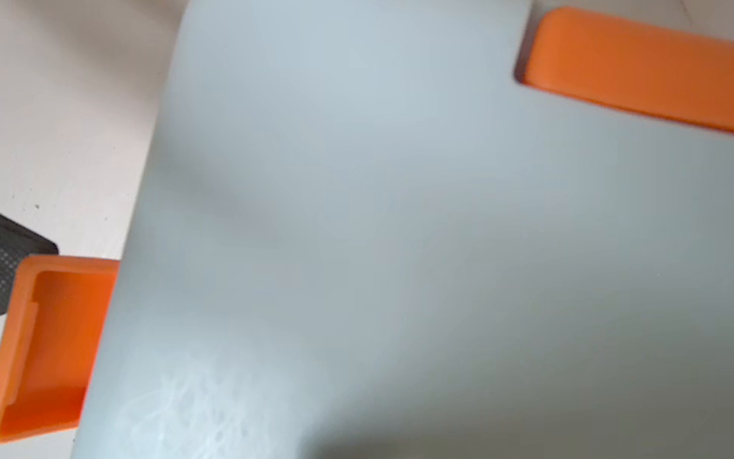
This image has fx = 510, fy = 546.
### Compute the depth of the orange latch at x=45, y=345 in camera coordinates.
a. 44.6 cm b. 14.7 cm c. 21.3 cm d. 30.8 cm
b

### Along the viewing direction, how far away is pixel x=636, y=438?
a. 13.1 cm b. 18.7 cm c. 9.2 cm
c

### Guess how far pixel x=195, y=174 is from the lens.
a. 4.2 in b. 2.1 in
a

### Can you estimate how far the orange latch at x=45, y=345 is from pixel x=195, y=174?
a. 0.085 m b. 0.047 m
a

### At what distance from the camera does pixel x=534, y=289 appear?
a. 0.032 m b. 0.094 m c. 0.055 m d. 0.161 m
b

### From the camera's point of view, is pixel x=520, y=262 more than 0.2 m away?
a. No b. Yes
a

